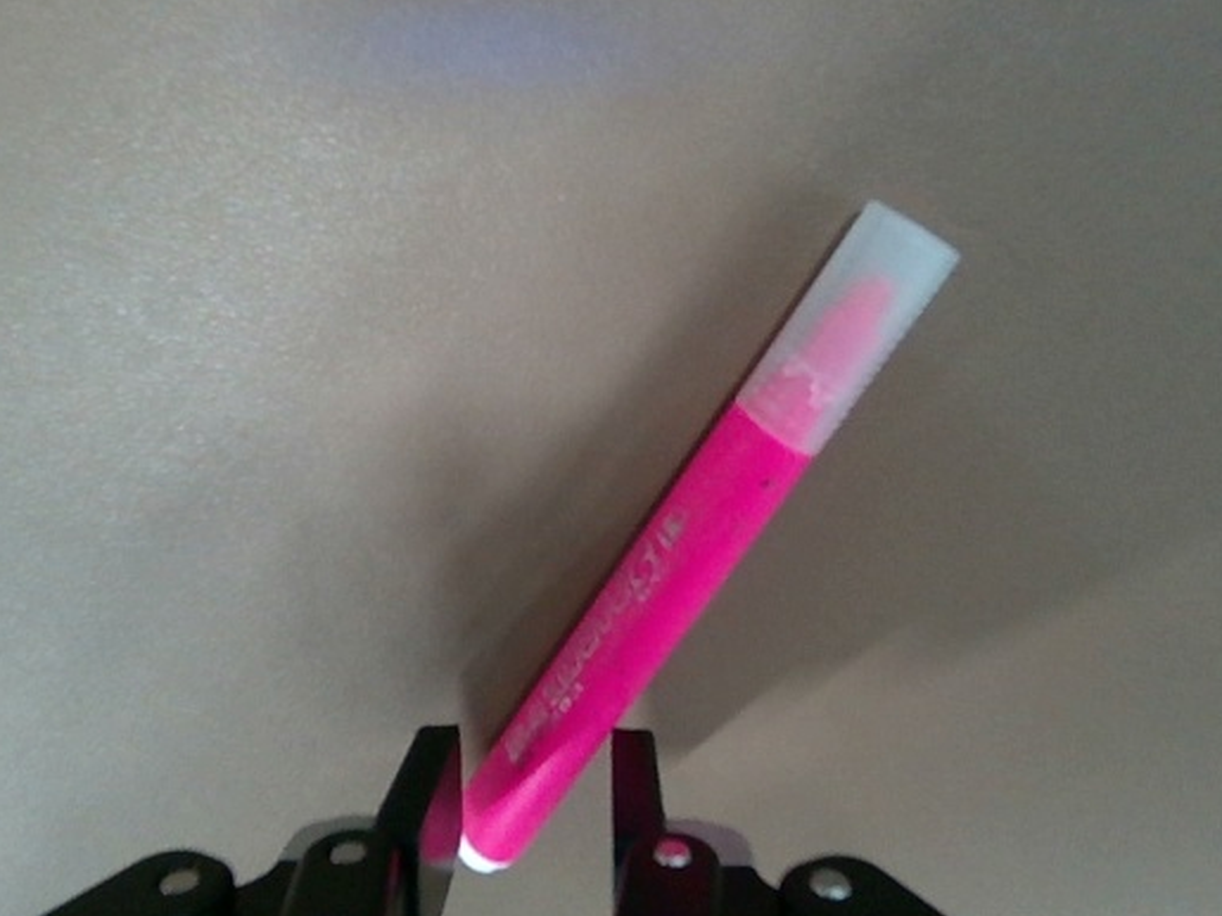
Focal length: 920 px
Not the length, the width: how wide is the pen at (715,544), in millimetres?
16 mm
